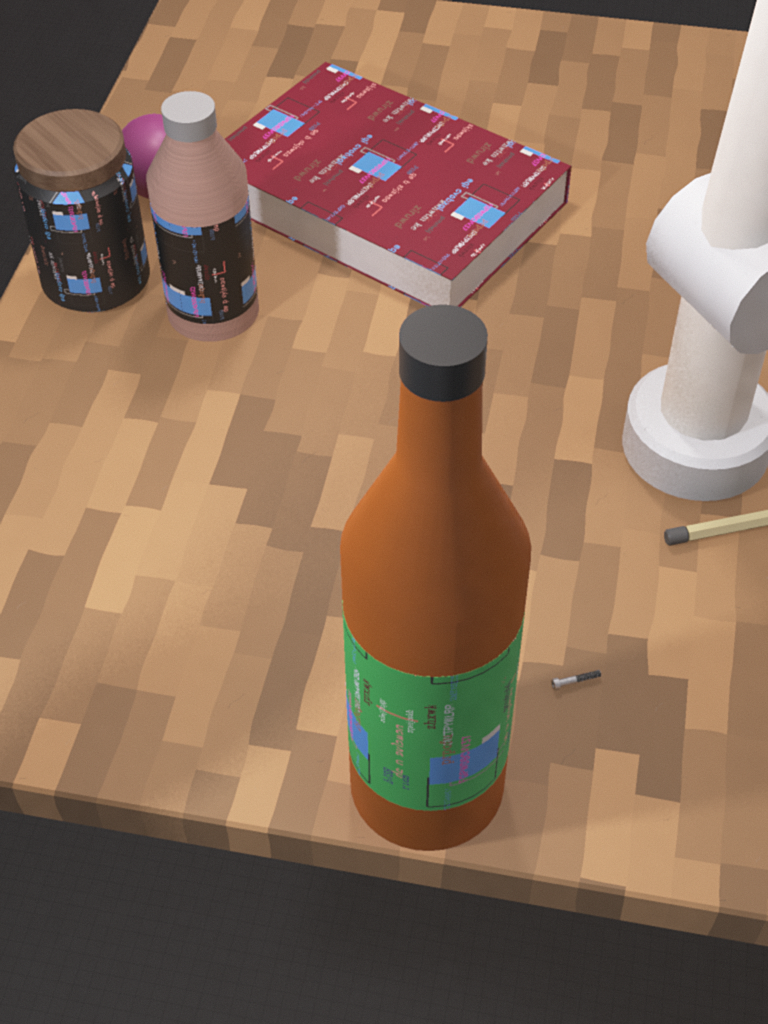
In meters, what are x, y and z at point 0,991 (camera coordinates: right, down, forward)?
(-0.369, 0.461, 1.426)

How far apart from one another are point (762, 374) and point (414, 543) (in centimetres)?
43.4

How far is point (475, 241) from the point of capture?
0.94 meters

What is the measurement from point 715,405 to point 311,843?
0.32 meters

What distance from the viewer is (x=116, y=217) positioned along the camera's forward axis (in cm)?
89.7

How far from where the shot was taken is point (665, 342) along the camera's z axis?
3.048 feet

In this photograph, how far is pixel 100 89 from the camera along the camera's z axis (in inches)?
93.41

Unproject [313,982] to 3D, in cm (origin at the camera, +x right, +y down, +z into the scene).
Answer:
(-6.8, 45.4, 143.0)

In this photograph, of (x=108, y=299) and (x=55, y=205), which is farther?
(x=108, y=299)

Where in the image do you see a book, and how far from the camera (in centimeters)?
[395,185], 98.0 centimeters

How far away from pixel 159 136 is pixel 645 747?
1.699 ft

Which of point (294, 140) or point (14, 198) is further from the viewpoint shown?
point (14, 198)

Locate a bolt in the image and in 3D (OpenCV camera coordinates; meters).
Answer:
(574, 679), at (0.098, 0.086, 0.763)

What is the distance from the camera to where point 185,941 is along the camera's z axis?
1.46 metres

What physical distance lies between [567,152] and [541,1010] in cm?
81.4

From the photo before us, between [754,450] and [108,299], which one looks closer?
[754,450]

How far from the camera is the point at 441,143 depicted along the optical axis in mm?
1009

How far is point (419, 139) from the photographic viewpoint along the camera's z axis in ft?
3.32

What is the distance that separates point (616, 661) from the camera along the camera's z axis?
30.55 inches
